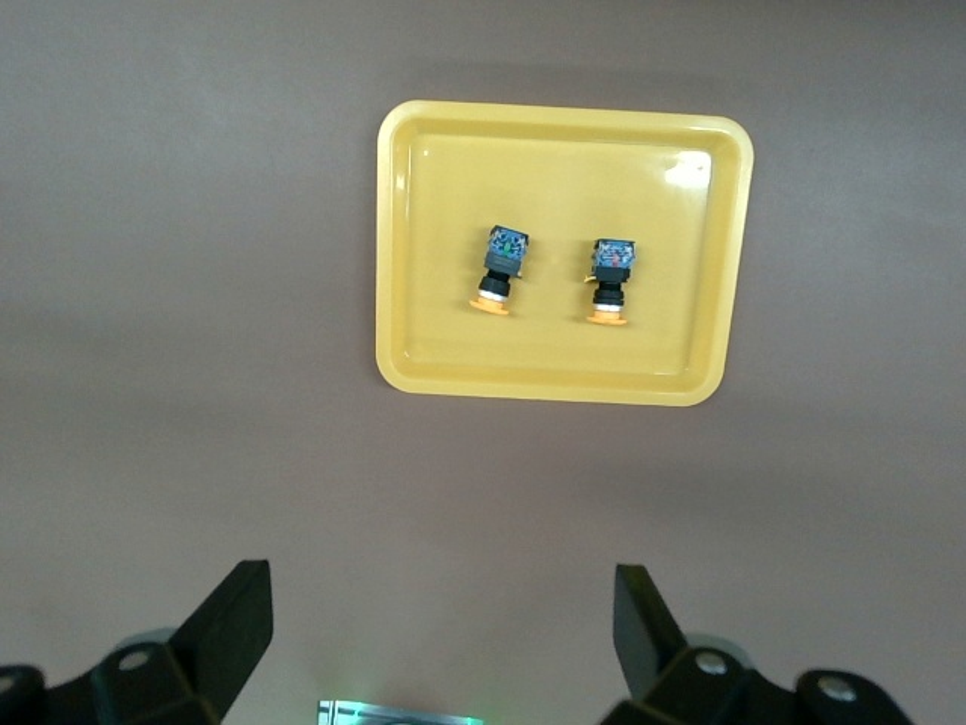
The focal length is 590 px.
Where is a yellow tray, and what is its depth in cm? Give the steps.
Pixel: (571, 177)
Edges: (377, 244), (739, 263)
Span in pixels = √((739 − 377)² + (263 − 244)²) = 362 px
True span ≈ 33.3 cm
Distance = focal length × true span ÷ span in pixels = 590 × 33.3 ÷ 362 = 54.3 cm
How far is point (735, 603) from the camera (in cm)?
64.0
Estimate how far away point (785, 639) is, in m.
0.65
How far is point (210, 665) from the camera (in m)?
0.12
